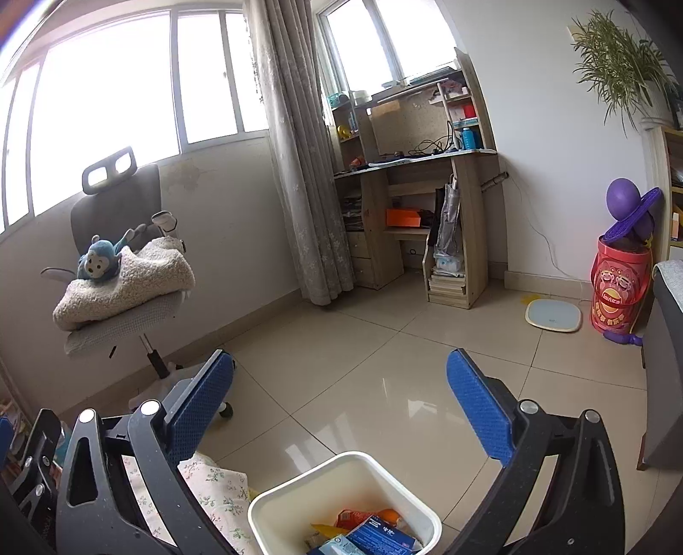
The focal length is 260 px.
### What's the z-distance of the surface at 246,277 from the camera? Report lengths in metres. Just the number.
1.44

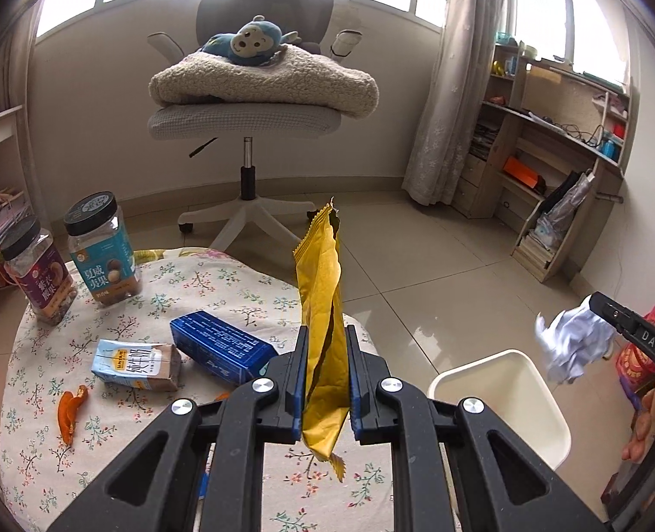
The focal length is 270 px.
### What's the z-distance of the surface at 316,414 from the camera? Report lengths in metres. Just the number.
0.08

